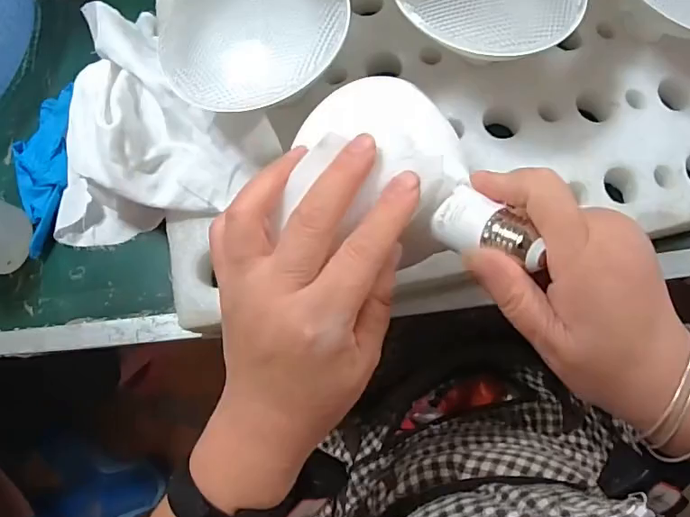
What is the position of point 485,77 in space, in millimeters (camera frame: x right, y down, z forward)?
(99, -128, 366)

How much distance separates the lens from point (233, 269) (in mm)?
249

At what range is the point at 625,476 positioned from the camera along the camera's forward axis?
0.878 ft

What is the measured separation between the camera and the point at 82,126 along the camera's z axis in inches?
13.97

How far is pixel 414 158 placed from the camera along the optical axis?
25.5 cm

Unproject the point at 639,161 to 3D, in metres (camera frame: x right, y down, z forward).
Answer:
(0.203, -0.068, 0.340)

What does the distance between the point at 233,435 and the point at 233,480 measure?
2.5 cm

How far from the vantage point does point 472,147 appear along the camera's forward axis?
0.355 m

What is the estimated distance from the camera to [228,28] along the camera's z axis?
0.307m

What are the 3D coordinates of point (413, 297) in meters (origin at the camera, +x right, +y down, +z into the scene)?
(0.043, 0.024, 0.347)

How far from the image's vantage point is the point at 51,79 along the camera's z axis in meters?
0.459

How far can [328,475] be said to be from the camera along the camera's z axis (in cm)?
32.5

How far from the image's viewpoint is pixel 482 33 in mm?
283
